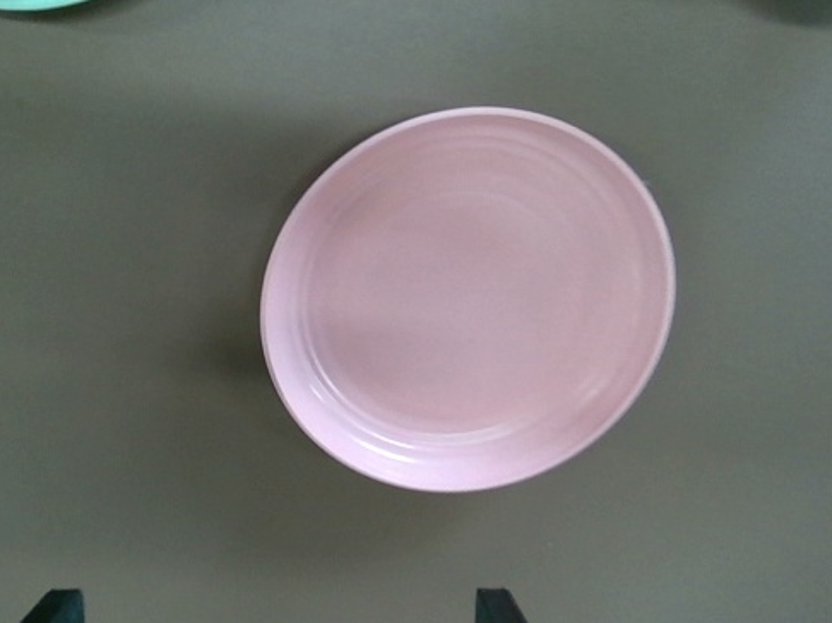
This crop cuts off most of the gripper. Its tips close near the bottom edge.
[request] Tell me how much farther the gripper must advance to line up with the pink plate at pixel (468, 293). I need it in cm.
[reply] 18.2 cm
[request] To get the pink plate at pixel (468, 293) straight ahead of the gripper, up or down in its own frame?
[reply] Up
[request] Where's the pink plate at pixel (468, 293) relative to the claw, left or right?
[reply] Right
